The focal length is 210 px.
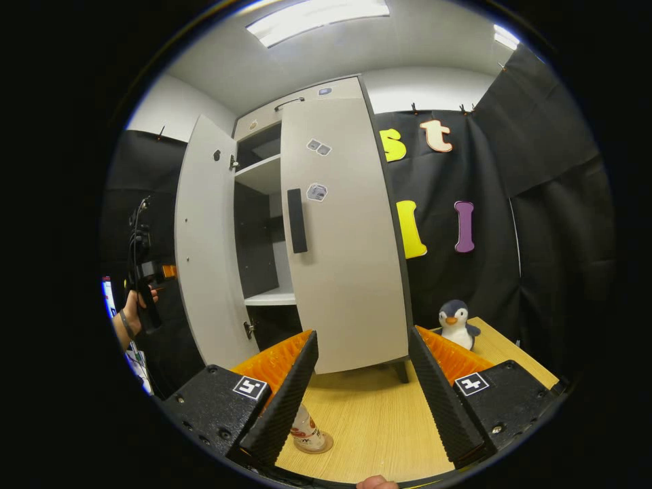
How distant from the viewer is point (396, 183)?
36.66 inches

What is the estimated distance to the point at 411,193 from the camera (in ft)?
2.985

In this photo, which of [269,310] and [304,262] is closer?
[304,262]

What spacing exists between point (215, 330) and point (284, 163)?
1.731 feet

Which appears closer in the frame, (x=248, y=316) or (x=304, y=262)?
(x=304, y=262)

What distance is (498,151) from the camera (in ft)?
2.372

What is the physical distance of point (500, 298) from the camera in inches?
29.28

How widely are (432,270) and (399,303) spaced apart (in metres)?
0.600

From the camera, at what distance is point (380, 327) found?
38.1cm

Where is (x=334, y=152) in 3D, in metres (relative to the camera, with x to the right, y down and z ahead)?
(0.011, -0.246, 0.436)

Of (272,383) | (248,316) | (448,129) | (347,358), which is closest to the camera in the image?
(272,383)

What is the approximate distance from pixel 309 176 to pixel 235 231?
0.385m

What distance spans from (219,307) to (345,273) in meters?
0.399

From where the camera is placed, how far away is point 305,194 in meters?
0.434

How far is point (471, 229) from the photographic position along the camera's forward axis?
0.826 metres

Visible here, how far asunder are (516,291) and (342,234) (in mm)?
1072

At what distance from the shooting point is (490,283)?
0.774 meters

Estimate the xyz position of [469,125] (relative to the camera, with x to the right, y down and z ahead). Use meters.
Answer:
(0.875, -0.937, 0.831)

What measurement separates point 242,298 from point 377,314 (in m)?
0.467

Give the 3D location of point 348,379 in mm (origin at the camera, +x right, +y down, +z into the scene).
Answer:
(47, 421, 445)

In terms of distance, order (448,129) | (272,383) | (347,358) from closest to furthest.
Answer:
(272,383) < (347,358) < (448,129)

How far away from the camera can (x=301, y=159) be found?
0.443 meters
